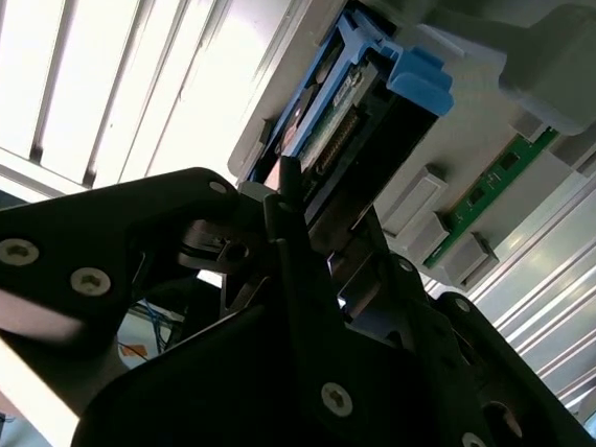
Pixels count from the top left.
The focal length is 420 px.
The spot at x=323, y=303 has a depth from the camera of 8.5 centimeters.
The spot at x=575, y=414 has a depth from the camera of 41.9 centimeters.
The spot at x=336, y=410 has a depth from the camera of 6.4 centimeters.
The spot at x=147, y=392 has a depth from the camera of 6.0 centimeters.
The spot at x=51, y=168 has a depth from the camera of 30.1 centimeters.
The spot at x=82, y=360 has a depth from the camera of 6.8 centimeters.
